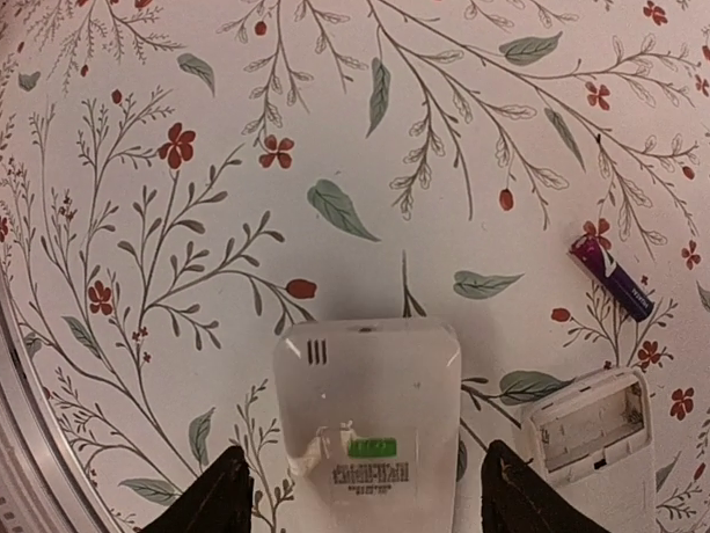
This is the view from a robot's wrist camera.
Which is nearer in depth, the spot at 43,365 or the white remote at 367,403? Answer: The white remote at 367,403
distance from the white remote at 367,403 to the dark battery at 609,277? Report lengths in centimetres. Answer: 10.1 centimetres
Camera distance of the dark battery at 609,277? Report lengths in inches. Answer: 5.1 inches
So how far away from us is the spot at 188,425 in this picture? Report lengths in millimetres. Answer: 149 millimetres
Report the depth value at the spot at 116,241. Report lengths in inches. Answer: 6.1 inches
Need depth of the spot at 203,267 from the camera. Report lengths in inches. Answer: 5.9 inches
